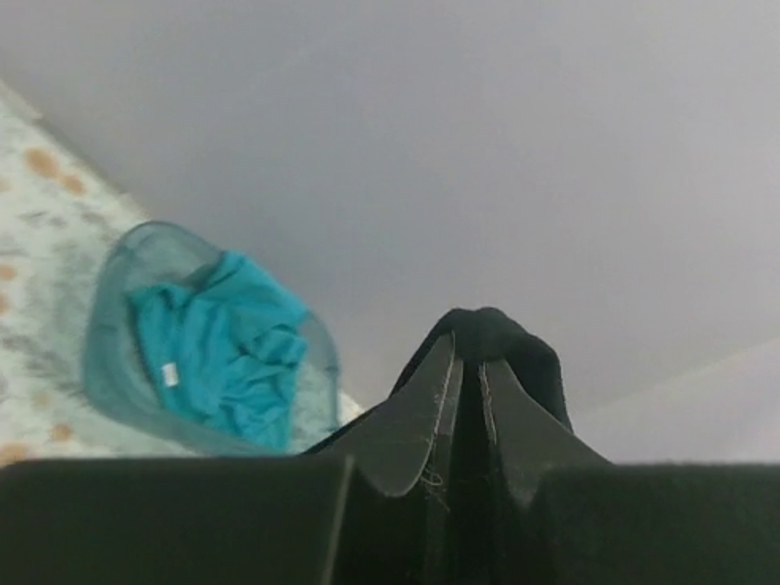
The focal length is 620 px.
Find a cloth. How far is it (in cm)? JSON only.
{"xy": [222, 346], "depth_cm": 80.6}
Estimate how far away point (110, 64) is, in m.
0.72
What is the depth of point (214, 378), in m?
0.78
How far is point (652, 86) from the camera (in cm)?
79.3
